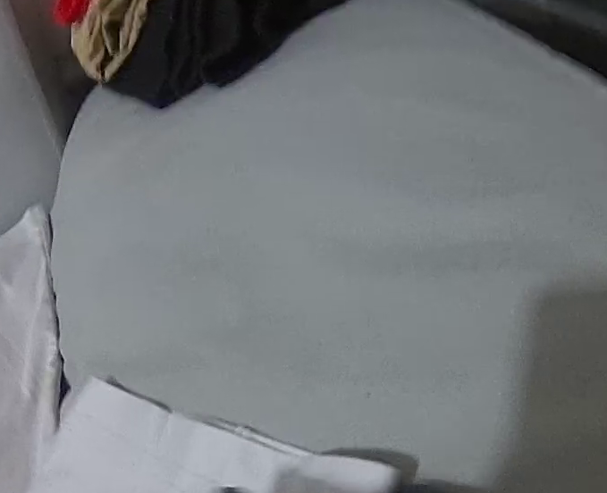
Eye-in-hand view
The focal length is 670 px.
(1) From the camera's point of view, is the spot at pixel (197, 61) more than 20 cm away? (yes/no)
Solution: yes
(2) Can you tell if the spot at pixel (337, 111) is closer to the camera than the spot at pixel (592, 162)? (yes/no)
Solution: no
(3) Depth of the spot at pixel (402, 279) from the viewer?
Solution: It's 20.8 cm away.
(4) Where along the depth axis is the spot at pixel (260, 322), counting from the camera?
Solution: Somewhere near 22.4 cm.
